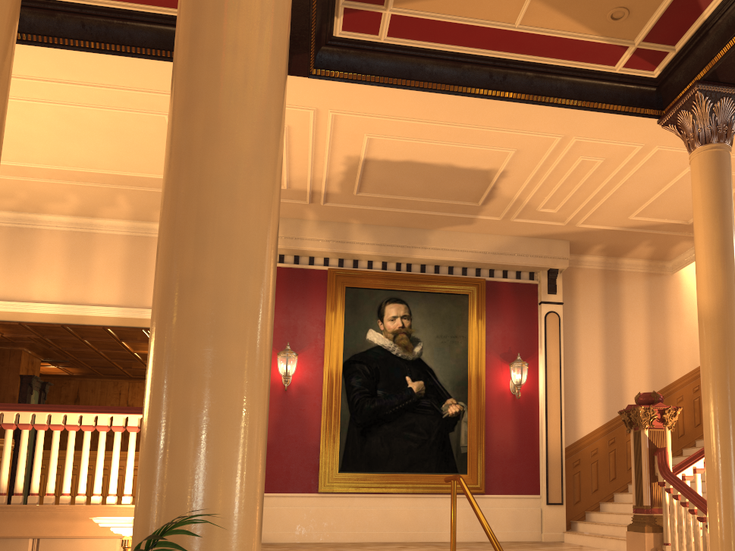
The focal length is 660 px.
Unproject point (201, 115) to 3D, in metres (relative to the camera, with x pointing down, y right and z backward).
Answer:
(-0.45, -0.48, -2.06)

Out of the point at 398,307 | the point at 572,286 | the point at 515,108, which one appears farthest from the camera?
the point at 572,286

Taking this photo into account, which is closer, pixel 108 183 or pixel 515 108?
pixel 515 108

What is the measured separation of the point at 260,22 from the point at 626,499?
9.62m

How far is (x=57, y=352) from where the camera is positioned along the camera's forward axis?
12509mm

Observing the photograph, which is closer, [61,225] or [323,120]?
[323,120]

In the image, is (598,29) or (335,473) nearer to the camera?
(598,29)

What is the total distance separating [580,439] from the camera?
10311 millimetres

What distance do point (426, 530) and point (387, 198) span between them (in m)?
4.89

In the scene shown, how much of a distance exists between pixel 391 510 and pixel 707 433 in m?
5.22

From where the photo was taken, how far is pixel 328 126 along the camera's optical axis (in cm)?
789

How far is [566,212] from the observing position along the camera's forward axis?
32.0 ft

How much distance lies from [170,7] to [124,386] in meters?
10.8

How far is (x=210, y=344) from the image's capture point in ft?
6.04

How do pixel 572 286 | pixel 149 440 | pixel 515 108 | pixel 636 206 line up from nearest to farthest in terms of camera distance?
pixel 149 440 → pixel 515 108 → pixel 636 206 → pixel 572 286

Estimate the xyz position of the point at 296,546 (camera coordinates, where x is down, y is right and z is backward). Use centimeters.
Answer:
(361, -92, -848)

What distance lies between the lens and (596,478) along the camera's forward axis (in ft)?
33.1

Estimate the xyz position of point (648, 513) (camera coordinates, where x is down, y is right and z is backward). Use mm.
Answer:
(2376, 2867, -6189)

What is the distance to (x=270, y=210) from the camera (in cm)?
208

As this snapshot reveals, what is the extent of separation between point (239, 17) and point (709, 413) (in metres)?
5.05

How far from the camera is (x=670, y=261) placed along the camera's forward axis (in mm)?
11419

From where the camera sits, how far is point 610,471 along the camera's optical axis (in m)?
10.2

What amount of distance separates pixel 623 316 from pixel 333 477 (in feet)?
18.5
